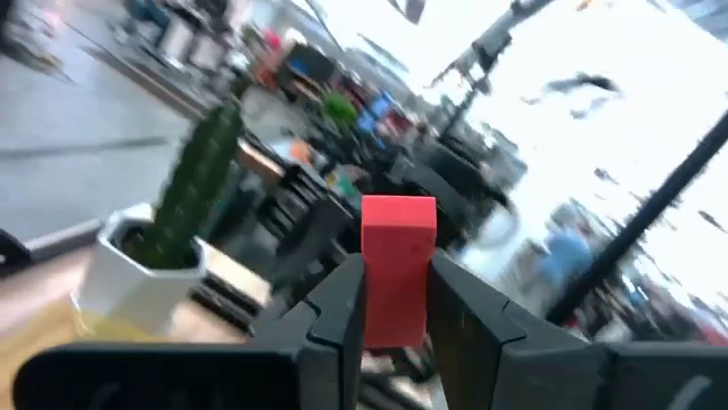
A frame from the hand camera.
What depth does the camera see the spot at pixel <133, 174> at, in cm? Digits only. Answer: 257.9
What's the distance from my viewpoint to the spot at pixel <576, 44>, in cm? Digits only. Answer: 330.3
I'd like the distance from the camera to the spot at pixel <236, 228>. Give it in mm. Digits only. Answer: 2423
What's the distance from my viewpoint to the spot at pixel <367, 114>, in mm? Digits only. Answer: 3094
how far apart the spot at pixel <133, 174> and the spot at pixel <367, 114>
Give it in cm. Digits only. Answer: 181.9
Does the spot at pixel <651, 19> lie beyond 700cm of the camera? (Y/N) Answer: N.
